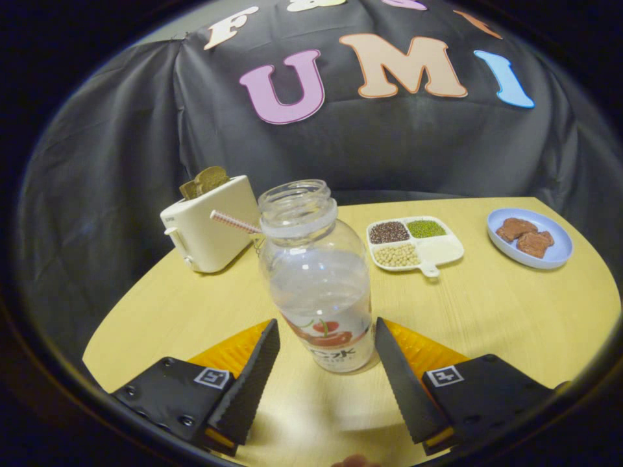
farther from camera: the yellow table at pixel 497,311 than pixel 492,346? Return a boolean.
true
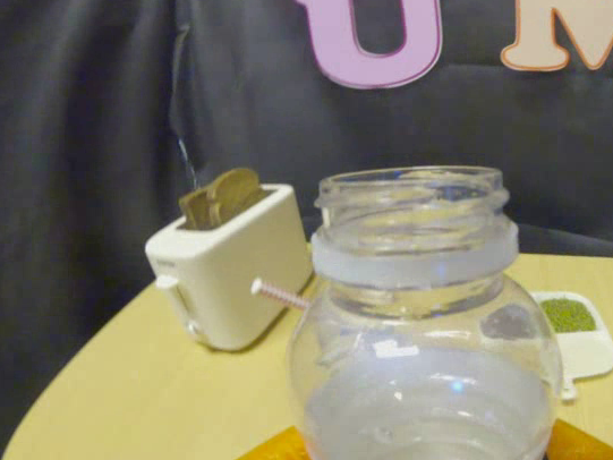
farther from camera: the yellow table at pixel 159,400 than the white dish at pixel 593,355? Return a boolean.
true
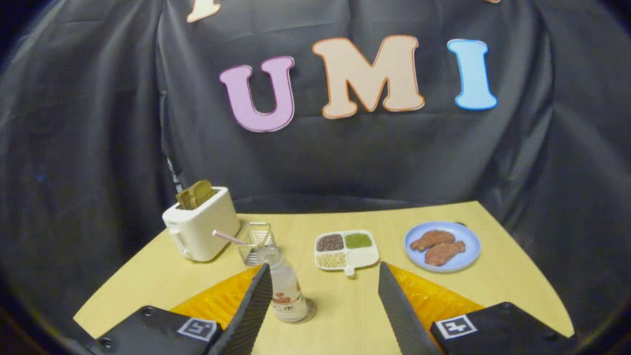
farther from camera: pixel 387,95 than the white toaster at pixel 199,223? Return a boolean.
true
